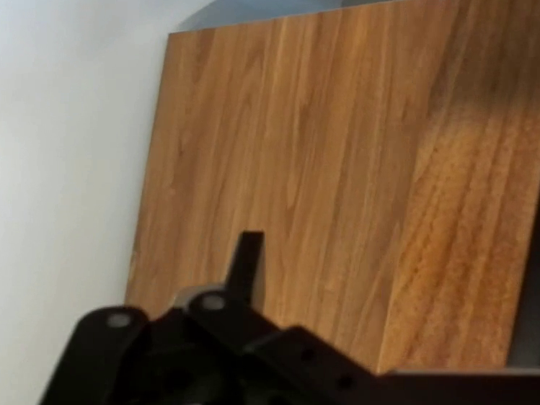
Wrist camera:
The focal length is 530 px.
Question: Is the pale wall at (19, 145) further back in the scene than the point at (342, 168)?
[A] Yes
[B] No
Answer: A

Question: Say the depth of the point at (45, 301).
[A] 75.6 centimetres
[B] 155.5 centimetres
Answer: A

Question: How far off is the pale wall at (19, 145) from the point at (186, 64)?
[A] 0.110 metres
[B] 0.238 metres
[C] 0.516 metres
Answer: B

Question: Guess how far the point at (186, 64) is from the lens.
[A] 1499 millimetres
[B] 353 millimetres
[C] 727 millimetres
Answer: C

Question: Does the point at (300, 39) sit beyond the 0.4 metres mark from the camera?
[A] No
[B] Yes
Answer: B

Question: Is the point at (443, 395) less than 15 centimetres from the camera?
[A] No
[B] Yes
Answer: B

